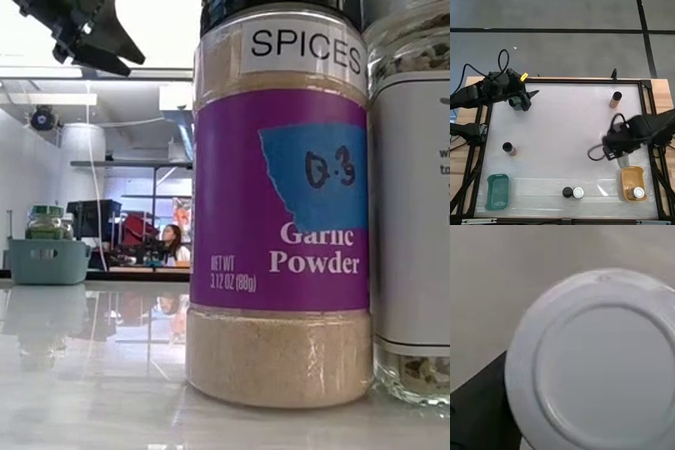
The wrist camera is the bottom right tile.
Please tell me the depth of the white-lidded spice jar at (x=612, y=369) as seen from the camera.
8.4 cm
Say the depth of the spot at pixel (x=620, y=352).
8.4 cm
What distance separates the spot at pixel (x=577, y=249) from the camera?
29.4 cm
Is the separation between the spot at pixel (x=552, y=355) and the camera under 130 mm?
yes
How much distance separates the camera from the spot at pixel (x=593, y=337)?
8.4 cm
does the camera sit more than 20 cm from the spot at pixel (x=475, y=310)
yes
